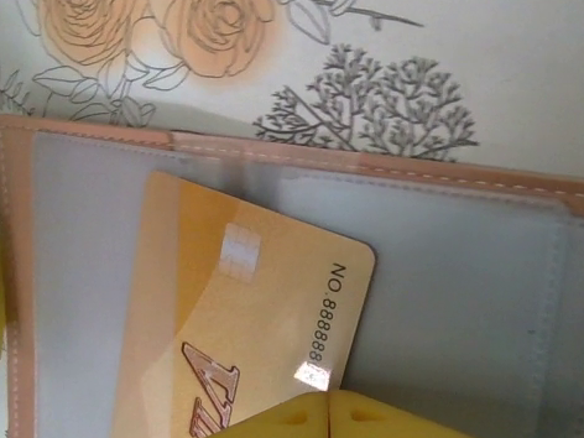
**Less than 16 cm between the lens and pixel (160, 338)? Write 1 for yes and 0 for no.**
1

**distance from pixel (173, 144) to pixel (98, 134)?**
I get 2.4 cm.

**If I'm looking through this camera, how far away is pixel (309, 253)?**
Pixel (309, 253) sits about 10.2 cm away.

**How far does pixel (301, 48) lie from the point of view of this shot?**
Maybe 9.9 cm.

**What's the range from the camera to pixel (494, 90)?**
8.2 cm or so.

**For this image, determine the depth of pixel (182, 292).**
That's 11.9 cm.

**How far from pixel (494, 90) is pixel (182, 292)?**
I get 8.3 cm.

